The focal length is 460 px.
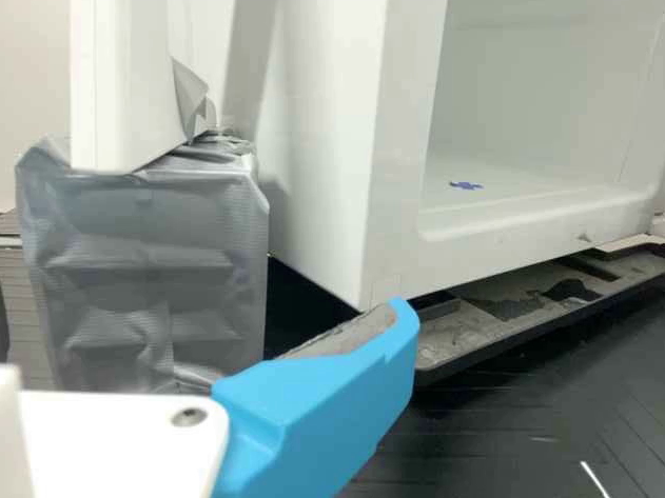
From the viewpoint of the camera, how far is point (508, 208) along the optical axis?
0.295m

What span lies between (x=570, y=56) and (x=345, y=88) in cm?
30.7

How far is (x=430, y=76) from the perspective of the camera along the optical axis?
0.646ft

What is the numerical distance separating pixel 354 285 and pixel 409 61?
0.102 meters

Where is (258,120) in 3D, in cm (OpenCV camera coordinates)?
(-4.4, -7.8, 27.7)

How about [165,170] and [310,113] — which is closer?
[165,170]

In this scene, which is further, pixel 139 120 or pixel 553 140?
pixel 553 140

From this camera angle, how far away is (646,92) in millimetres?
366

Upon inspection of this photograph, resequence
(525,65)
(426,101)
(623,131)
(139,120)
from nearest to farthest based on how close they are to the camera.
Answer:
(139,120) < (426,101) < (623,131) < (525,65)

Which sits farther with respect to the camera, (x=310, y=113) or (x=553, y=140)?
(x=553, y=140)

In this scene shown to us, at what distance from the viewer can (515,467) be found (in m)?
0.202

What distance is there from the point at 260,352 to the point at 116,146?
107 mm

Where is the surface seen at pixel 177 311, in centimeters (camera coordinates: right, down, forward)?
(-6.8, 2.7, 20.3)

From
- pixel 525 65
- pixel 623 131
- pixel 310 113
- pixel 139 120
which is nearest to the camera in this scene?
pixel 139 120

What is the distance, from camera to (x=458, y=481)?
194mm

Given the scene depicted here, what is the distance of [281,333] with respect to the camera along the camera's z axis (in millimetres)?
271

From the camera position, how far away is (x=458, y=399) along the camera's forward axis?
237 millimetres

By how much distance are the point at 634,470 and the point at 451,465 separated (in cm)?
8.2

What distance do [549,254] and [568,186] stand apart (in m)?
0.099

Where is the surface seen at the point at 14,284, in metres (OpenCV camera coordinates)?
(-0.219, 0.025, 0.323)

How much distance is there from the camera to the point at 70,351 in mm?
203

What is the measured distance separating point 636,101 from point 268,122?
0.303 metres

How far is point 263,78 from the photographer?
0.863ft
